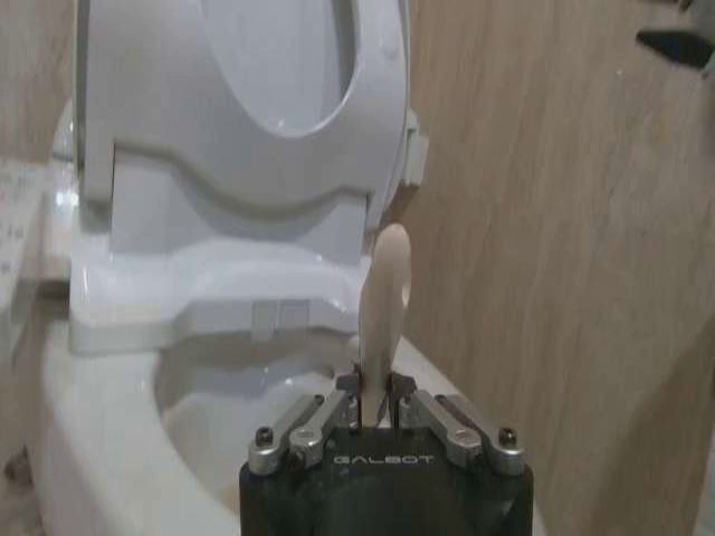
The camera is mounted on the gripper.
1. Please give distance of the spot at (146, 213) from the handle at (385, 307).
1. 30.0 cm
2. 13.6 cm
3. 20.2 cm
1
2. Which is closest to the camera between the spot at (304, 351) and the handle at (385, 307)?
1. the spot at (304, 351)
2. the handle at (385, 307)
2
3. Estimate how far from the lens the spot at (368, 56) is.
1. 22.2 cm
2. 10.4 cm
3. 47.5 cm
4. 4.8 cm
3
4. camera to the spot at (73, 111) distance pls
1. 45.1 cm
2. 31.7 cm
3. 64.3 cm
2
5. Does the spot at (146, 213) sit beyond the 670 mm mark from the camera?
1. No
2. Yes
1
